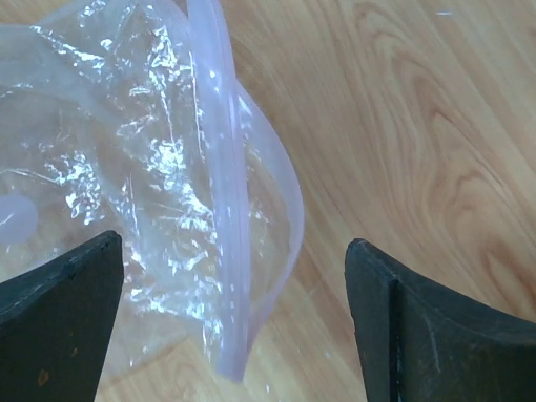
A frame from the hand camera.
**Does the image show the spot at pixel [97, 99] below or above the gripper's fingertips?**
above

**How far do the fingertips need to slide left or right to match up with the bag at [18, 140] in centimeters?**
left by 14.3

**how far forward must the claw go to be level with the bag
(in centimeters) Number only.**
12.6

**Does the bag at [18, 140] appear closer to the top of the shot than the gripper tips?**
yes

